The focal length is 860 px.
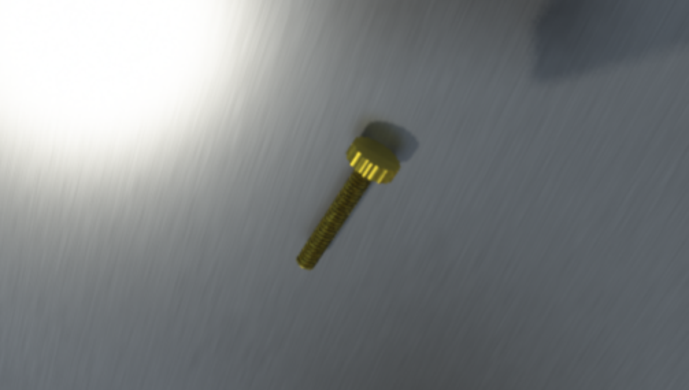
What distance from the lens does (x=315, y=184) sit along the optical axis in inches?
9.49

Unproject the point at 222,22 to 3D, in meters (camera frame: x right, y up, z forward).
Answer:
(-0.031, 0.044, 0.223)

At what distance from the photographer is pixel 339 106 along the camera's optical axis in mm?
229

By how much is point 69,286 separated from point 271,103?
0.09m

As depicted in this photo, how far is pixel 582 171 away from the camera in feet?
0.75

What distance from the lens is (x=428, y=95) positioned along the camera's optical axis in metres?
0.22

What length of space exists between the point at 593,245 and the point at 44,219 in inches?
6.29

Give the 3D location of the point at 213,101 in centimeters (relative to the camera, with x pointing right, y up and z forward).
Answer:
(-3.5, 2.5, 23.4)

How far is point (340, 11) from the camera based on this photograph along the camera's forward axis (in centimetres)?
21.7

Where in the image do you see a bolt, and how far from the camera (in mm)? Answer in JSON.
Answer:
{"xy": [367, 170], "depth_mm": 221}

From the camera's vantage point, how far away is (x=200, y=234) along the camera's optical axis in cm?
25.4

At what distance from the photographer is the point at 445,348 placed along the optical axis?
26.2 centimetres

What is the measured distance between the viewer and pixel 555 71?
216 mm
